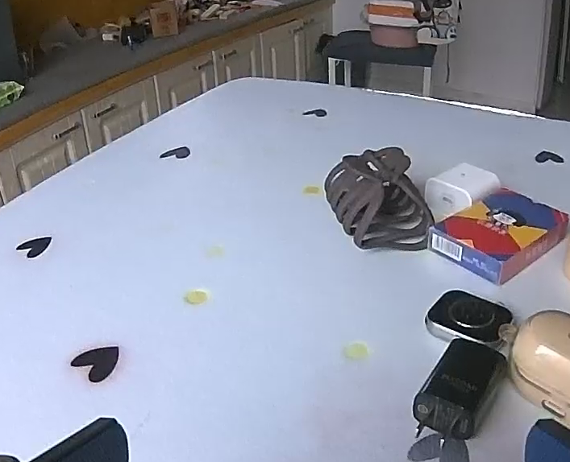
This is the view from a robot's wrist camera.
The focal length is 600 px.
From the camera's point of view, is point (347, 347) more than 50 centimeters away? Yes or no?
No

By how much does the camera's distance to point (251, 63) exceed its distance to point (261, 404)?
~214.9 centimeters

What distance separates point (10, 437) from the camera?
~27.4 centimeters

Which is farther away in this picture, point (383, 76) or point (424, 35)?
Point (383, 76)

